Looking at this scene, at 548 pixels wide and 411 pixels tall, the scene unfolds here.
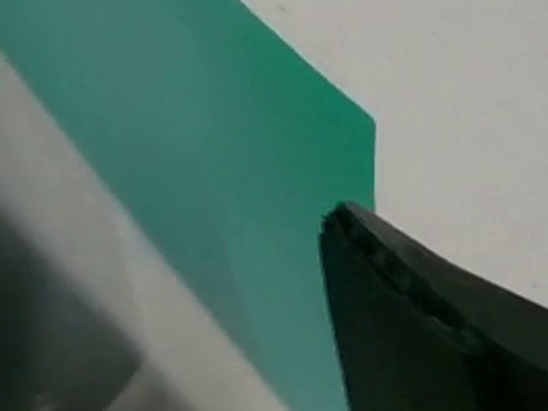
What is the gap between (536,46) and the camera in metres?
0.466

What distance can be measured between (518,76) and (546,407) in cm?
39.7

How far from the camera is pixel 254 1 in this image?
0.375 metres

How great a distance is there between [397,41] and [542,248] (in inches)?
4.70

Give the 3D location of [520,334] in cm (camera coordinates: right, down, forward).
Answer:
(2.6, 1.3, 9.3)

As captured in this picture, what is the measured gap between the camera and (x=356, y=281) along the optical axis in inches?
5.18

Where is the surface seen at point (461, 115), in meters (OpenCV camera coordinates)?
(0.091, -0.046, 0.416)

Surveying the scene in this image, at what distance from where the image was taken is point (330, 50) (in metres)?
0.388

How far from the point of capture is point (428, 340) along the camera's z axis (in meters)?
0.102

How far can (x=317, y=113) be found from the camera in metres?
0.367

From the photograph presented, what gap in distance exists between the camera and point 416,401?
0.108 m

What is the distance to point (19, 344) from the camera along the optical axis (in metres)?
0.088

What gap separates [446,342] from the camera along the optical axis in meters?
0.096

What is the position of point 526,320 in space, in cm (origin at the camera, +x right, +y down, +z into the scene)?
(2.8, 1.2, 9.8)
